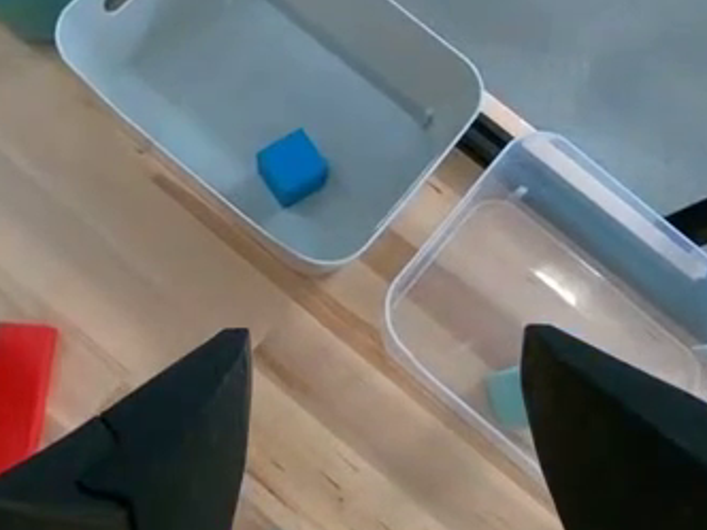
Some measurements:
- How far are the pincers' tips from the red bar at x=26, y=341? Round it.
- About 0.32 m.
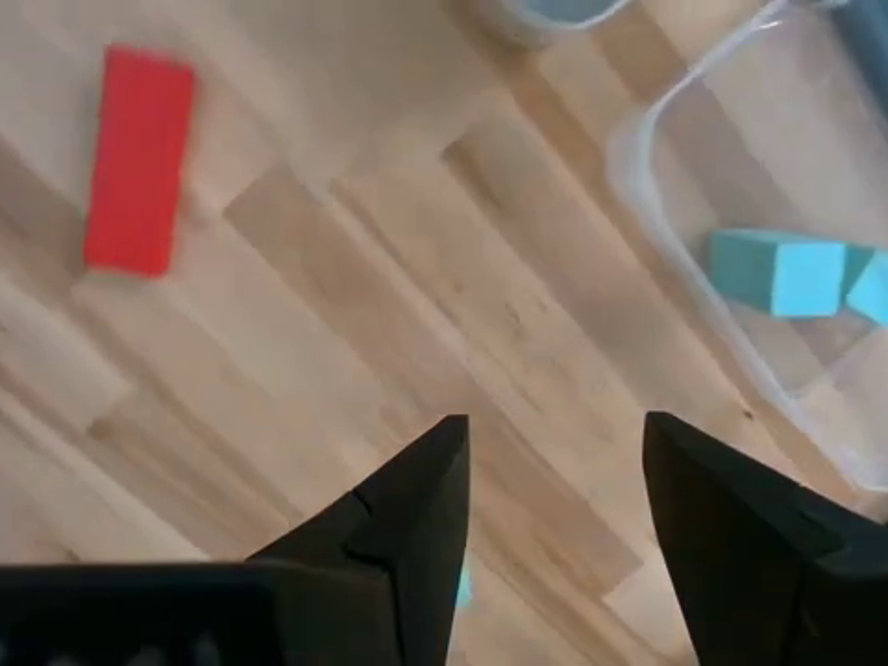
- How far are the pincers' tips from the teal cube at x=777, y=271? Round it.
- About 0.17 m.
